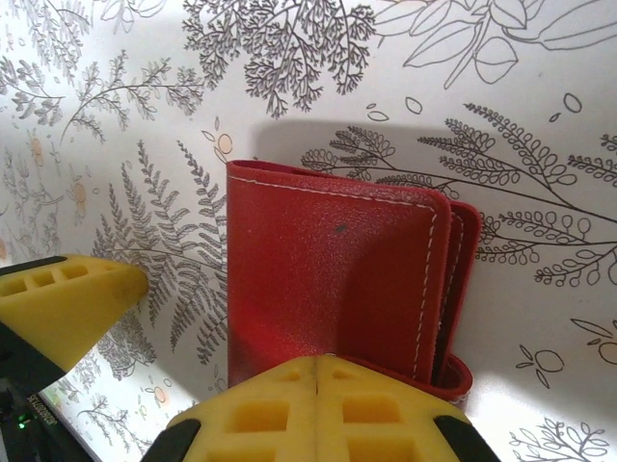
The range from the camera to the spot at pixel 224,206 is 14.6 centimetres.
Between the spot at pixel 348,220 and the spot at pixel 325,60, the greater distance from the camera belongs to the spot at pixel 325,60.
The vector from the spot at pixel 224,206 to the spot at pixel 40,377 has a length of 12.6 centimetres.
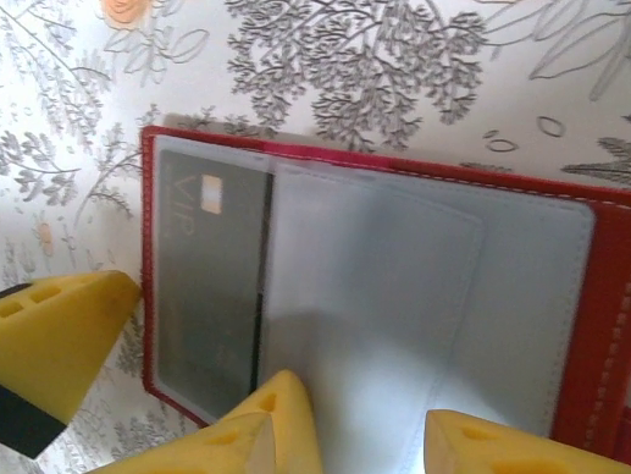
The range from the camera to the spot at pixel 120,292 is 19.3 centimetres.
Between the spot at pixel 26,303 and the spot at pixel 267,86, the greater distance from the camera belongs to the spot at pixel 26,303.
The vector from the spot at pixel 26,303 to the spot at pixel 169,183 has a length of 6.9 centimetres.
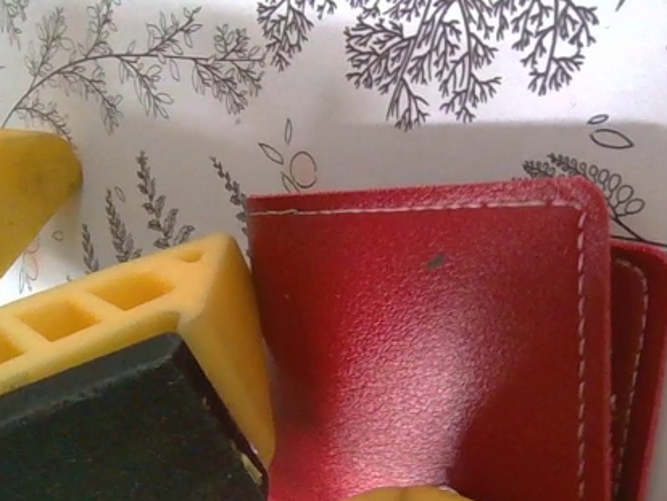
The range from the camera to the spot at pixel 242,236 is 14.4 centimetres.
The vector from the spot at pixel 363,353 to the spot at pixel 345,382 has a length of 0.7 centimetres.
